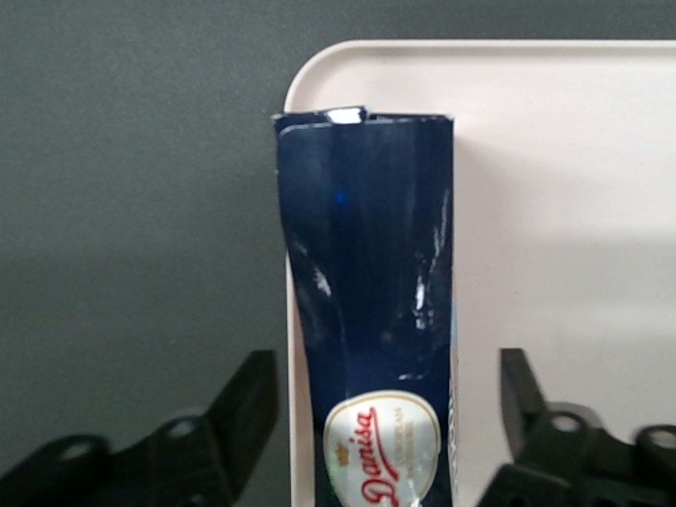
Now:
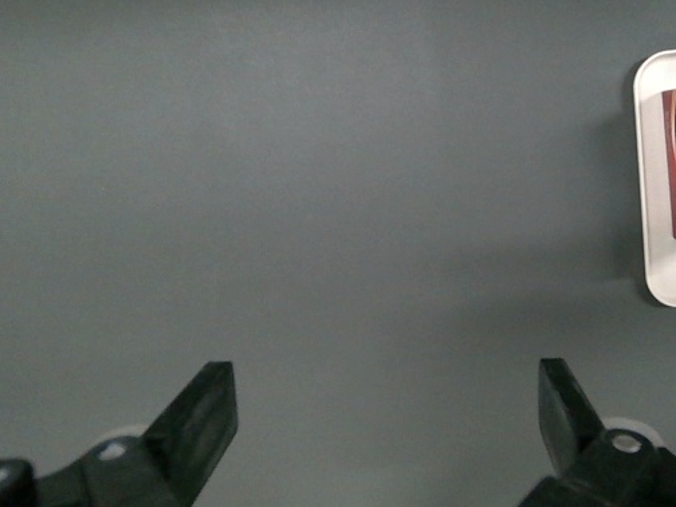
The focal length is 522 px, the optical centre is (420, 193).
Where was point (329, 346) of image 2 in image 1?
hidden
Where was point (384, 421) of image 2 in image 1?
hidden
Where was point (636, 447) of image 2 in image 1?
on the gripper
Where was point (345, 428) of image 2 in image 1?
hidden
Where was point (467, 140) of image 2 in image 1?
hidden
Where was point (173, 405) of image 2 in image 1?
on the gripper
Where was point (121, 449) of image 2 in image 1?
on the gripper
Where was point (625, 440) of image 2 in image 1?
on the gripper
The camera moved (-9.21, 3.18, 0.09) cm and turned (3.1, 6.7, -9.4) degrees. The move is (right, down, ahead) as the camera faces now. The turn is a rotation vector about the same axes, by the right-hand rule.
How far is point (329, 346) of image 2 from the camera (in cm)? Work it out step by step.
In image 1: hidden, so can't triangulate
Estimated depth: about 57.3 cm
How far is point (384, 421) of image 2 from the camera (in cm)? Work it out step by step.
In image 1: hidden, so can't triangulate
Estimated depth: about 58.3 cm
